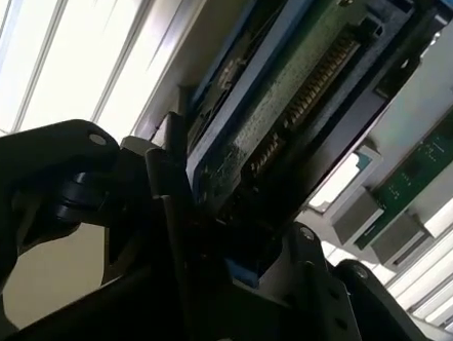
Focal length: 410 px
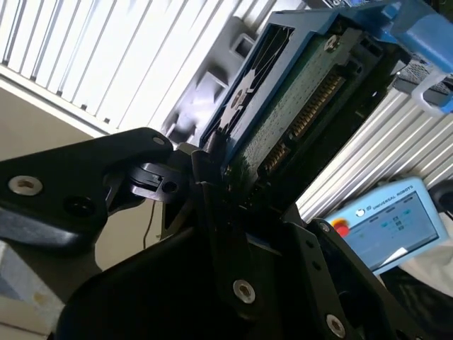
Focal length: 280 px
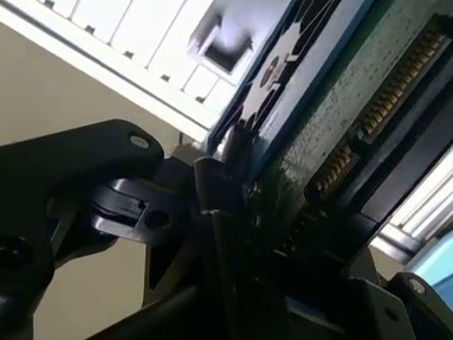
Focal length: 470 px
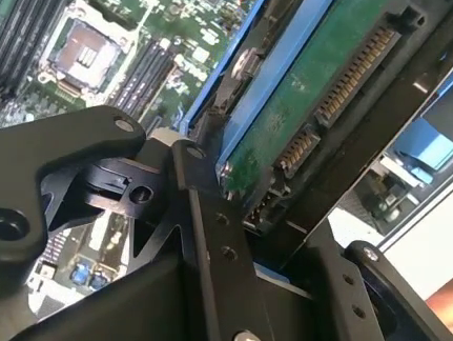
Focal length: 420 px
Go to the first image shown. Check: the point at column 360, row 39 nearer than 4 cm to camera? no
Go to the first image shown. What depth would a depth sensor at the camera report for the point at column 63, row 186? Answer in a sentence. The depth of the point at column 63, row 186 is 9.4 cm.
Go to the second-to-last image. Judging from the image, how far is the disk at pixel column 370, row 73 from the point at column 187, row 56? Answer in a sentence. Measured in 3D, the distance from the disk at pixel column 370, row 73 to the point at column 187, row 56 is 37.1 cm.
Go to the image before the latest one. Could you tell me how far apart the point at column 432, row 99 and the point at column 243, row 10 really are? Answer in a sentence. Going straight from the point at column 432, row 99 to the point at column 243, row 10 covers 35.8 cm.
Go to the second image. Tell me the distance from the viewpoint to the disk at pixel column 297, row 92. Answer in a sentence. The distance from the camera to the disk at pixel column 297, row 92 comes out to 10.3 cm.
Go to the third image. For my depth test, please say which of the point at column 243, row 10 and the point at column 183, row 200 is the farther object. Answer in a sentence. Of the point at column 243, row 10 and the point at column 183, row 200, the one farther from the camera is the point at column 243, row 10.
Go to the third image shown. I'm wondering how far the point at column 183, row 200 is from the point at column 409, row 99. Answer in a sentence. The point at column 409, row 99 and the point at column 183, row 200 sit about 5.5 cm from each other.
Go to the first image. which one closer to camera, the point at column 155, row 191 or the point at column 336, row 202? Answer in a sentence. Of the point at column 336, row 202 and the point at column 155, row 191, the one nearer the lens is the point at column 155, row 191.
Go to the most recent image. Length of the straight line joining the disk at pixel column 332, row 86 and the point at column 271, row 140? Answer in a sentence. Measured in 3D, the distance from the disk at pixel column 332, row 86 to the point at column 271, row 140 is 2.3 cm.
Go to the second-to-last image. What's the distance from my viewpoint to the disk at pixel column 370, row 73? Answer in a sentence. Seen from the camera, the disk at pixel column 370, row 73 lies at a depth of 10.1 cm.
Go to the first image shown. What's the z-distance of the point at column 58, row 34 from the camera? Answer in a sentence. The distance from the camera to the point at column 58, row 34 is 21.8 cm.
